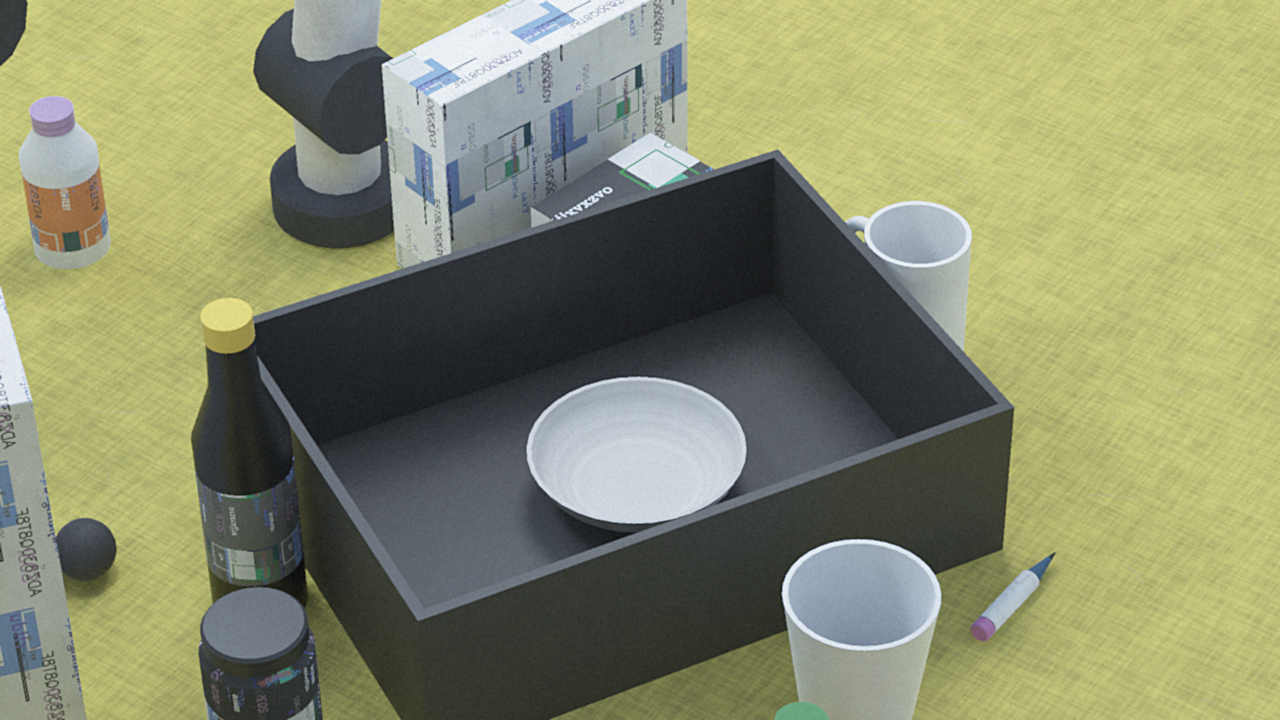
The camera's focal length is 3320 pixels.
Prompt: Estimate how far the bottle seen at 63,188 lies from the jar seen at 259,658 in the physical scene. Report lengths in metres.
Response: 0.55

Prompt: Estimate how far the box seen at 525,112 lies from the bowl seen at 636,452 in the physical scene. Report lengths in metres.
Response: 0.25

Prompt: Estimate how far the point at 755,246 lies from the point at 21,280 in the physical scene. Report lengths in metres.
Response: 0.52

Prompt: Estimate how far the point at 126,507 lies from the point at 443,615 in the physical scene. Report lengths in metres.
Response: 0.33

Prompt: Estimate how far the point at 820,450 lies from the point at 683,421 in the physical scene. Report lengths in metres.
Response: 0.09

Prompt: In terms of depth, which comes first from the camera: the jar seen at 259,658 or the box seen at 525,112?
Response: jar

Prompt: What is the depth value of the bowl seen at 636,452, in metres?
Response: 2.17

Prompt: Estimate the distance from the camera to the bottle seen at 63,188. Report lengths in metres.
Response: 2.29

